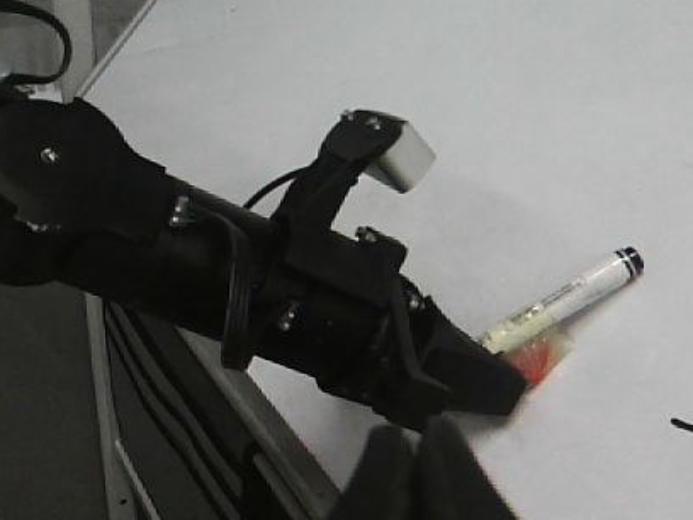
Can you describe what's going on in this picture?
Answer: A black robot arm reaches over a white surface toward a white pen with a black end and a small, blurry red and clear item beside it, with dark gripper fingers visible at the bottom edge.
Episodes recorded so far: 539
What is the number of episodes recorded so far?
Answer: So far, 539 episodes have been recorded.
Which is the closer of the two, the spot at (478, 73) or the spot at (554, 505)?
Answer: spot at (554, 505)
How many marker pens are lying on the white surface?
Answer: There is one marker pen on the surface.
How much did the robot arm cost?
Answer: Can't tell from the photo.
What's the depth to the white marker at (576, 294), in meters?
Answer: 0.400
